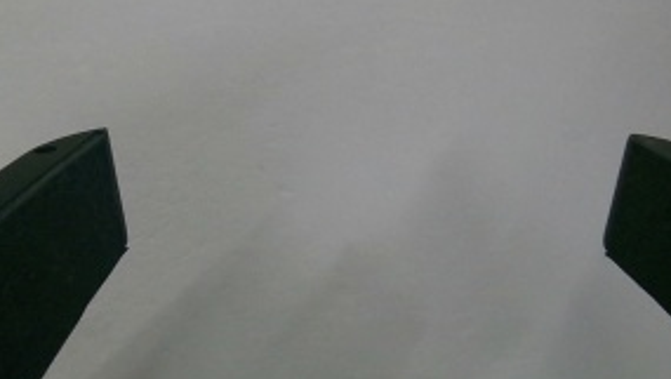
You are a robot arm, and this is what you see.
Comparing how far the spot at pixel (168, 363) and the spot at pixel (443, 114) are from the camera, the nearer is the spot at pixel (168, 363).
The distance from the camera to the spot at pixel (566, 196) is 0.15 m.
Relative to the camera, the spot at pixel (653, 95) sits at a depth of 0.17 m.
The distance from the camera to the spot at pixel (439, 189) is 0.15 m.
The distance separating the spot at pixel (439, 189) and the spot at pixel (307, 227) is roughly 0.04 m.
